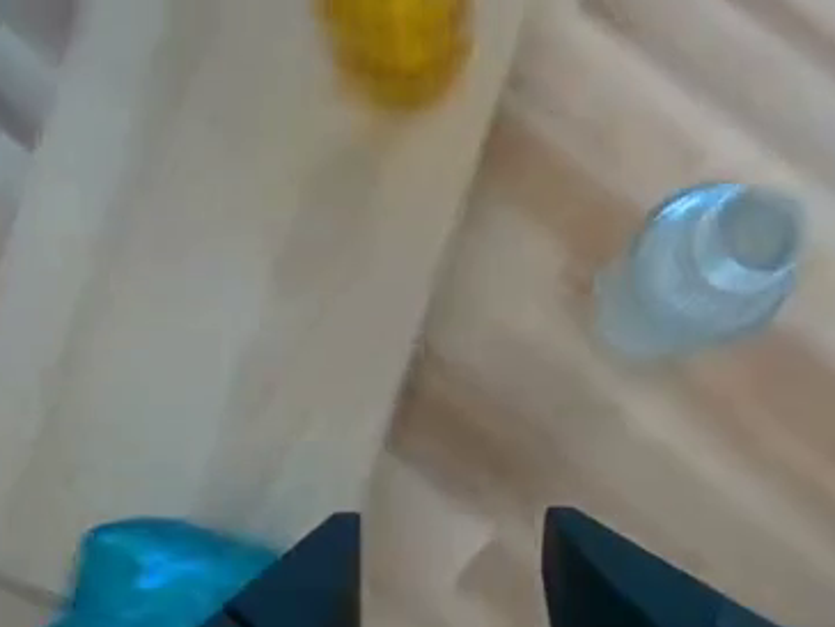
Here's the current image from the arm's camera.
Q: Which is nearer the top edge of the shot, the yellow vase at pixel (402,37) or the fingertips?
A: the yellow vase at pixel (402,37)
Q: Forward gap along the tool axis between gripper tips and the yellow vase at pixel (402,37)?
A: ~19.0 cm
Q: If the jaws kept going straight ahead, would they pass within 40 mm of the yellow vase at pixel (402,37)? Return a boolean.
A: false
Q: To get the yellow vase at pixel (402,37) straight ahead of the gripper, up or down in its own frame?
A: up
